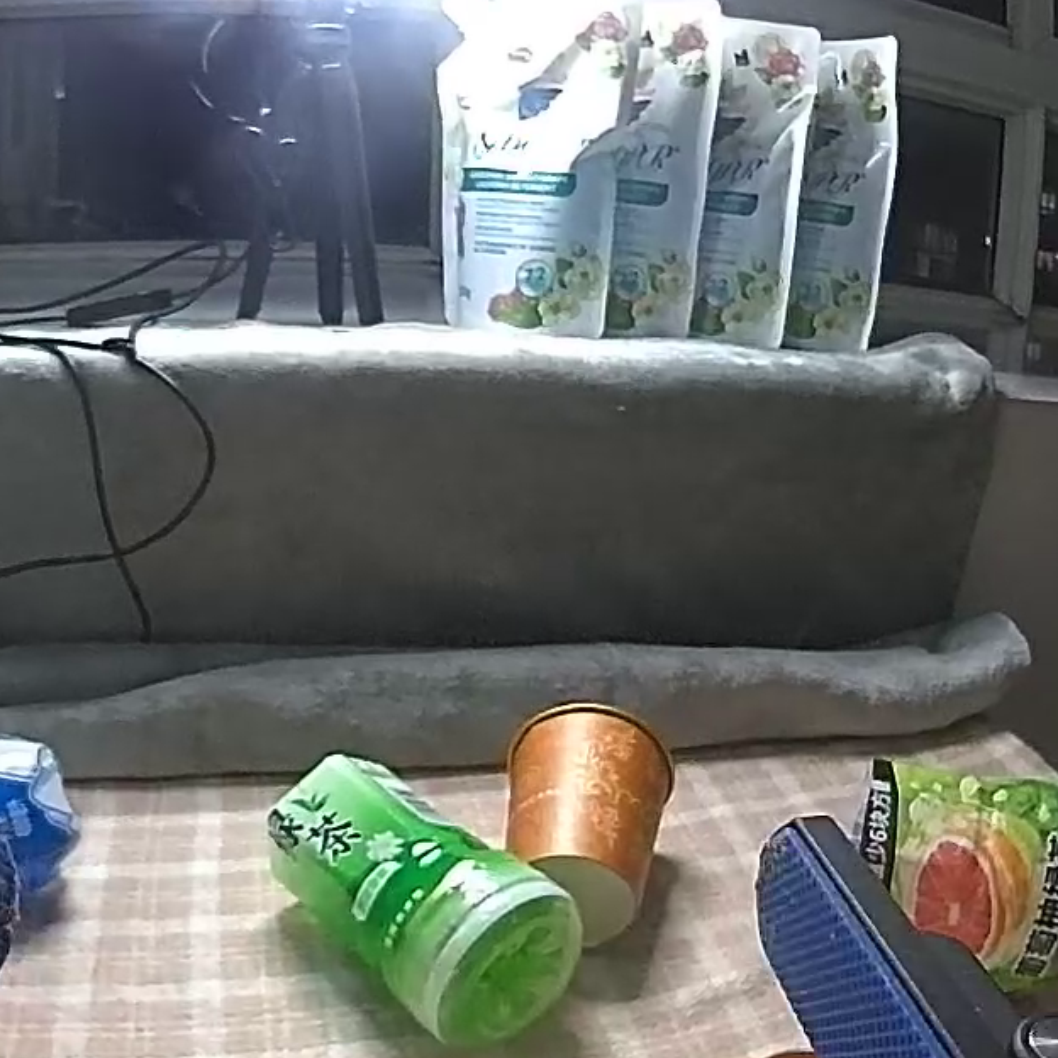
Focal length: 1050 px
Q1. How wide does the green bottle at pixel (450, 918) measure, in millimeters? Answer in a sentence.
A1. The green bottle at pixel (450, 918) is approximately 57 millimeters in width.

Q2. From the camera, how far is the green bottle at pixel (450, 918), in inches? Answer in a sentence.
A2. The camera is separated from the green bottle at pixel (450, 918) by 12.1 inches.

